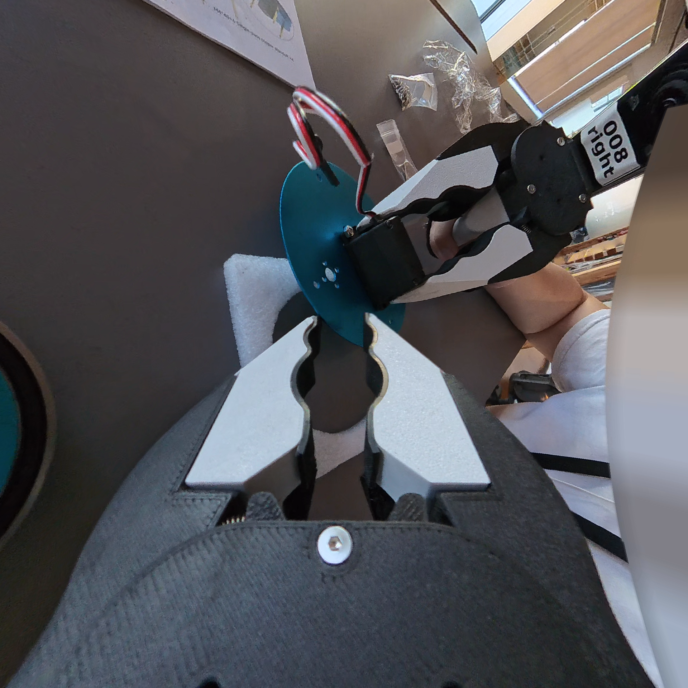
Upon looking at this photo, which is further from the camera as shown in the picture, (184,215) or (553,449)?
(553,449)

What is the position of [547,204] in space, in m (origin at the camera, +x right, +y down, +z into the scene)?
(0.135, -0.092, 0.191)

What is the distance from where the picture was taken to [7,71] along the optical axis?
10.4 cm

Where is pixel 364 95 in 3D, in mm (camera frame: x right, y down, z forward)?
(20, -238, 276)

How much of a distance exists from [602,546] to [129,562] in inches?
11.63

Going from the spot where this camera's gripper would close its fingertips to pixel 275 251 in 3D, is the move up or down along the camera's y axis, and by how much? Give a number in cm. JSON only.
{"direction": "up", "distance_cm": 4.0}

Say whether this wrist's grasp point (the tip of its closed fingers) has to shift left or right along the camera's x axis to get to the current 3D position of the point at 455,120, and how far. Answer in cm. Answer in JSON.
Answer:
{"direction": "right", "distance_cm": 17.0}

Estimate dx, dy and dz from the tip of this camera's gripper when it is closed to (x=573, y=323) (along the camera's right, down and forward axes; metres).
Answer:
(0.327, -0.014, 0.257)

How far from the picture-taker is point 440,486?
6.3 cm

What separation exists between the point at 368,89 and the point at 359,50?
0.040 metres

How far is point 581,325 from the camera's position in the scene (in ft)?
1.307

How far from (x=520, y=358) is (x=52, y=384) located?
4.135 meters

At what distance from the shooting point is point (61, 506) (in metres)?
0.093

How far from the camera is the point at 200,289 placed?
13.6 cm

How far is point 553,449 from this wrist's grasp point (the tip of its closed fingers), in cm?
28.9

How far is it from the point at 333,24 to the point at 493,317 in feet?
1.172

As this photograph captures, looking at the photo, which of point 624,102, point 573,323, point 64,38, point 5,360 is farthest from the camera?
point 573,323

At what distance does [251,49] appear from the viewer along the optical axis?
18.6 centimetres

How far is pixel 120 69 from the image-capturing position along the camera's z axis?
0.428 feet

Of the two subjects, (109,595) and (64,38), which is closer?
(109,595)

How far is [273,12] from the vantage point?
0.208 m

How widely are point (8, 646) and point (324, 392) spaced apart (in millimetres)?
135

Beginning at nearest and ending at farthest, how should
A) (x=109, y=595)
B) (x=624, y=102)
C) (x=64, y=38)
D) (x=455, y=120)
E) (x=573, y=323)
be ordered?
(x=109, y=595) < (x=64, y=38) < (x=624, y=102) < (x=573, y=323) < (x=455, y=120)

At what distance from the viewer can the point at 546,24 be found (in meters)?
4.471

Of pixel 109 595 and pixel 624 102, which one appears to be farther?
pixel 624 102

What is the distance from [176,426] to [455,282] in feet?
0.542

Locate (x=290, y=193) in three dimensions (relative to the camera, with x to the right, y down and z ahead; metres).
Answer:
(-0.029, -0.080, 0.154)
